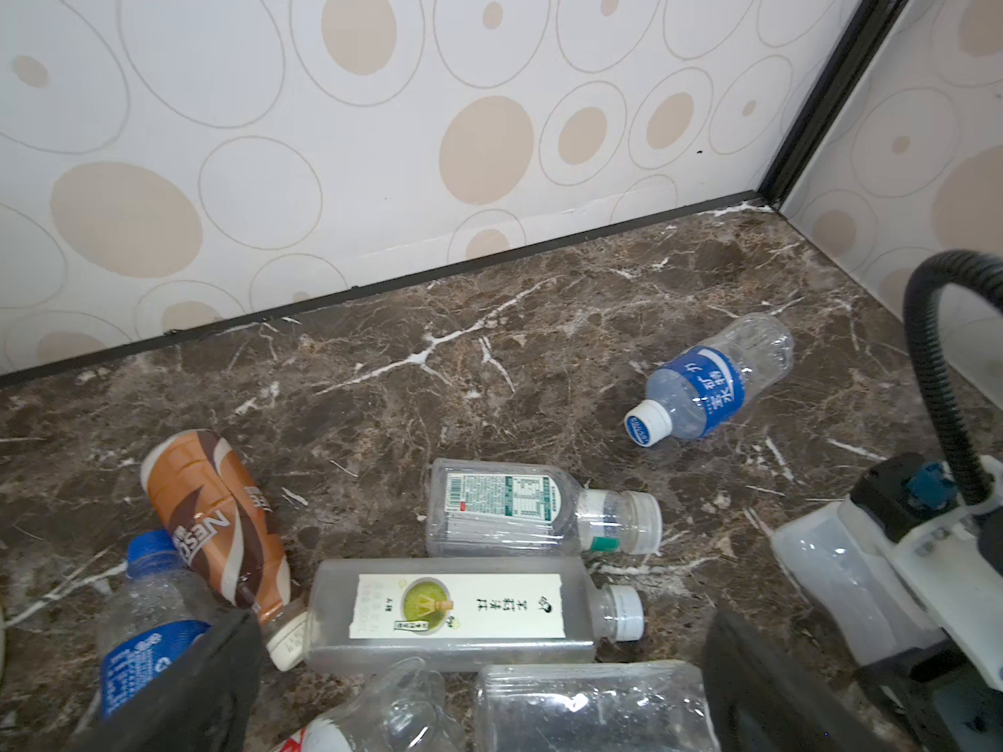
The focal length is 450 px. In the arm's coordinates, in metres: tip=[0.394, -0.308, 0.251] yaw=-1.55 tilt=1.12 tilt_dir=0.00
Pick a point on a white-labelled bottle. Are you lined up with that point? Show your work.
White-labelled bottle: at (501, 508)
Going straight down, the gripper lands at: (459, 717)
Error right in the image ≈ 0.025 m
Error up in the image ≈ 0.102 m
Image right, in the arm's axes = (cos(yaw), sin(yaw)) = (cos(-1.55), sin(-1.55)) = (0.021, -1.000)
Image up, in the arm's axes = (-sin(yaw), cos(yaw)) = (1.000, 0.021)
Move = error right × image right + error up × image up = 0.025 × (0.021, -1.000) + 0.102 × (1.000, 0.021) = (0.103, -0.023) m
Target = tip + move = (0.394, -0.308) + (0.103, -0.023) = (0.497, -0.331) m
Distance to move = √(0.103² + (-0.023)²) = 0.106 m
Lined up (within 0.02 m)? 0.106 ≥ 0.02, so no
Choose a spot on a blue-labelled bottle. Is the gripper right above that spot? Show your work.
Blue-labelled bottle: at (718, 376)
Going straight down, the gripper lands at: (459, 717)
Error right in the image ≈ 0.200 m
Error up in the image ≈ 0.202 m
Image right, in the arm's axes = (cos(yaw), sin(yaw)) = (cos(-1.55), sin(-1.55)) = (0.021, -1.000)
Image up, in the arm's axes = (-sin(yaw), cos(yaw)) = (1.000, 0.021)
Move = error right × image right + error up × image up = 0.200 × (0.021, -1.000) + 0.202 × (1.000, 0.021) = (0.206, -0.196) m
Target = tip + move = (0.394, -0.308) + (0.206, -0.196) = (0.600, -0.504) m
Distance to move = √(0.206² + (-0.196)²) = 0.284 m
Lined up (within 0.02 m)? 0.284 ≥ 0.02, so no
